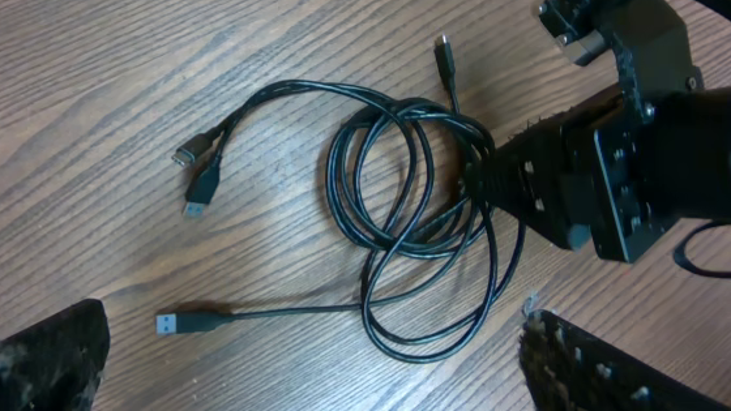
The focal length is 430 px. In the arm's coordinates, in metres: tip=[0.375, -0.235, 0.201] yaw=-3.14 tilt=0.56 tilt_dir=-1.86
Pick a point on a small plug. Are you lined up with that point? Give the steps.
Small plug: at (187, 321)
Where the gripper would land: (266, 246)
Offset right in the image ≈ -0.051 m
Offset up in the image ≈ -0.050 m
Image right, in the arm's axes = (cos(yaw), sin(yaw)) = (cos(-3.14), sin(-3.14)) = (-1.000, -0.002)
Image up, in the arm's axes = (-sin(yaw), cos(yaw)) = (0.002, -1.000)
Move = offset right · image right + offset up · image up = -0.051 · (-1.000, -0.002) + (-0.050) · (0.002, -1.000) = (0.051, 0.050) m
Goal = tip + move = (0.375, -0.235) + (0.051, 0.050) = (0.426, -0.185) m
Distance to move = √(0.051² + 0.050²) = 0.071 m
Lined up (within 0.02 m)? 0.071 ≥ 0.02, so no
